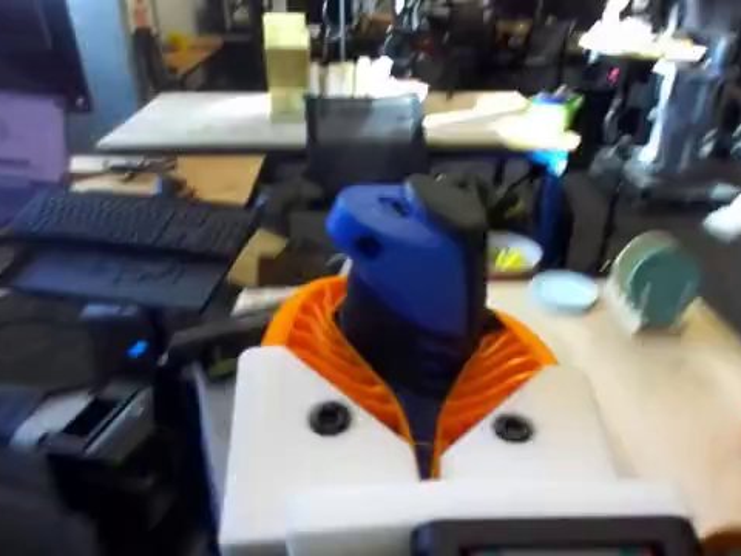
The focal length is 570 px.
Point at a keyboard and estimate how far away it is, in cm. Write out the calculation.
Position in the image: (153, 224)
Opposite edges: (23, 209), (247, 234)
Apparent size = √((247 - 23)² + (234 - 209)²) = 225 px
True size ≈ 43.8 cm
Depth = focal length · true size / apparent size = 570 · 43.8 / 225 = 111.0 cm
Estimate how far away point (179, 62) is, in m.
4.284
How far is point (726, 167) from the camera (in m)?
4.442
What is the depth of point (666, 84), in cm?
409.0
